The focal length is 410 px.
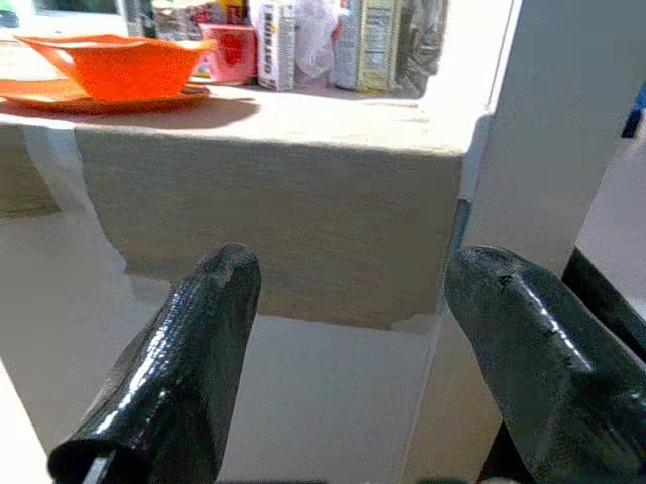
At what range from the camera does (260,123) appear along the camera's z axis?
0.384 m

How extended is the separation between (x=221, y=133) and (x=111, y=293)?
0.763 ft

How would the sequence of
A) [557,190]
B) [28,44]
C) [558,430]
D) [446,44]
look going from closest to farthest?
[558,430] < [557,190] < [28,44] < [446,44]

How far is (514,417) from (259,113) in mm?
400

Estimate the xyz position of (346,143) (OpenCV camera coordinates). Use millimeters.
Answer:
(19, -74, 329)

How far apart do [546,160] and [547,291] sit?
27.9 centimetres

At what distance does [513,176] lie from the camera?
0.319 metres

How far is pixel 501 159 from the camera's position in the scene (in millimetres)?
313

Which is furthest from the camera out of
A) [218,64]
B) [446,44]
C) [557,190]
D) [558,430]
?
[218,64]

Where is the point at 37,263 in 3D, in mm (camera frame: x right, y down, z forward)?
(-304, 29, 436)

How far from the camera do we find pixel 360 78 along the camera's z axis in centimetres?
61.3

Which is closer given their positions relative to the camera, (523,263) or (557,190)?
(523,263)

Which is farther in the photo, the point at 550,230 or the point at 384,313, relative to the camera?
the point at 384,313

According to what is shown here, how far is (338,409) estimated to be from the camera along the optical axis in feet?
1.600

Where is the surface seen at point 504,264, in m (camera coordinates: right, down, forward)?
(0.036, 0.006, 0.082)

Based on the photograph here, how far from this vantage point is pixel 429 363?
42.7cm

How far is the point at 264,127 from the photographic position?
37.1 centimetres

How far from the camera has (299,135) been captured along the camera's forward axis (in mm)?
347

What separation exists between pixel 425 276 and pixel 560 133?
15.6 cm

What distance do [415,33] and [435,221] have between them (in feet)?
1.338

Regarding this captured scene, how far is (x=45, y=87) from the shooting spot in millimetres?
460

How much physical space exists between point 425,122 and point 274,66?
280 mm

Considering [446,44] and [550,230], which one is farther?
[446,44]
